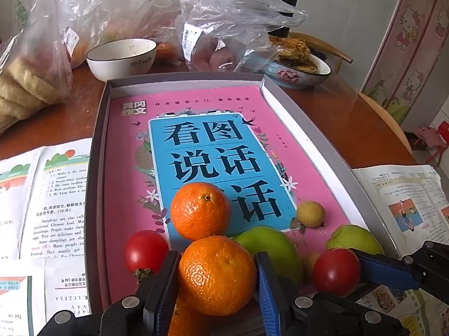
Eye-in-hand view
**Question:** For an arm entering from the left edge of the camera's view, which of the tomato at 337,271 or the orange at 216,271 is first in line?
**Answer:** the orange

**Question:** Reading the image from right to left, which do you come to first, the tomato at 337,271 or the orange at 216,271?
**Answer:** the tomato

